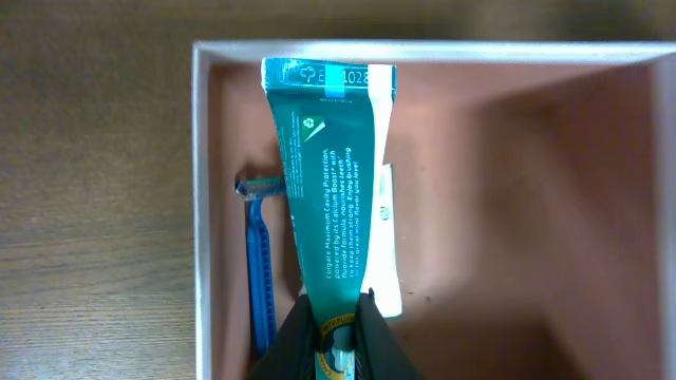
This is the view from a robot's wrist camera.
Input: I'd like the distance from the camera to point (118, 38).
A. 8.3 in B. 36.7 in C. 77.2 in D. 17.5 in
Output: A. 8.3 in
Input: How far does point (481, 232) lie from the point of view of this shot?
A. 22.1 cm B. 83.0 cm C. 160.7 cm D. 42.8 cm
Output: A. 22.1 cm
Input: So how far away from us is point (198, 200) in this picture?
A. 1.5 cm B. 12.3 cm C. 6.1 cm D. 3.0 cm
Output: B. 12.3 cm
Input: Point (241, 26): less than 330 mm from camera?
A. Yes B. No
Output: A. Yes
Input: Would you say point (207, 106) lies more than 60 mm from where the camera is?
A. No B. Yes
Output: B. Yes
